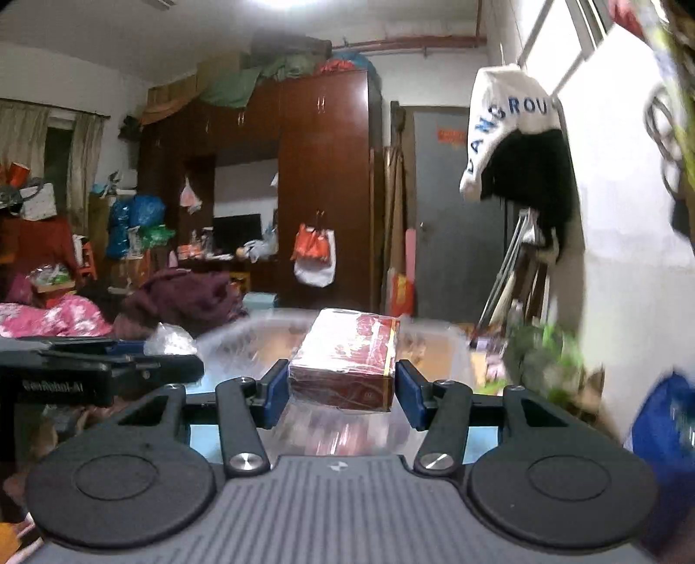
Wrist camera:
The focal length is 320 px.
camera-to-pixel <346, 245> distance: 243 centimeters
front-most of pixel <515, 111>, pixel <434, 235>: pixel <515, 111>
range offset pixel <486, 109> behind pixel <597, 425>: 49 centimeters
